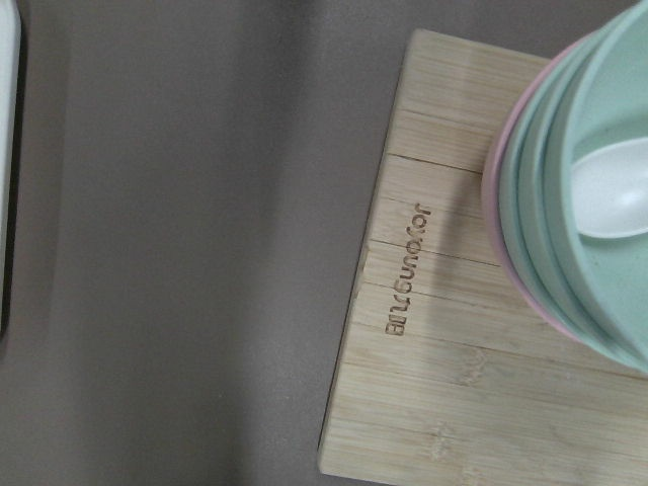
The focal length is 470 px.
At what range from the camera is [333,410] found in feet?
0.830

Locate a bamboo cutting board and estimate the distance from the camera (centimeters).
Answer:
(456, 335), 25.1 centimeters

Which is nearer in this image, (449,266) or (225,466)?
(449,266)

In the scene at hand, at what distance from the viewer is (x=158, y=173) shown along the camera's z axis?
0.824 ft

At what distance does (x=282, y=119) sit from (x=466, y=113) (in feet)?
0.312

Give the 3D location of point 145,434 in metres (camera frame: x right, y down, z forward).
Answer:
(-0.103, 0.111, 0.267)

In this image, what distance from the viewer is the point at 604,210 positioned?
7.06 inches

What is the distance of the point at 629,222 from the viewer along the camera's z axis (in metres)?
0.179

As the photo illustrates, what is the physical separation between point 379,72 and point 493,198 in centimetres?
10.6

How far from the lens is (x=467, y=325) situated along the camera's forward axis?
250 millimetres

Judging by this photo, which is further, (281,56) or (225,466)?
(225,466)

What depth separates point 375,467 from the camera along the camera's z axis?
257 mm

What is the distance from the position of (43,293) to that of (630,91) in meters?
0.293

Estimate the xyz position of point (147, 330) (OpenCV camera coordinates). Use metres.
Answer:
(-0.099, 0.050, 0.261)

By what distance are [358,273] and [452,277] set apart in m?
0.049

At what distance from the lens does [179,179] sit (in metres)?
0.252

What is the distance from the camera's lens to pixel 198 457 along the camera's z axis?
270mm
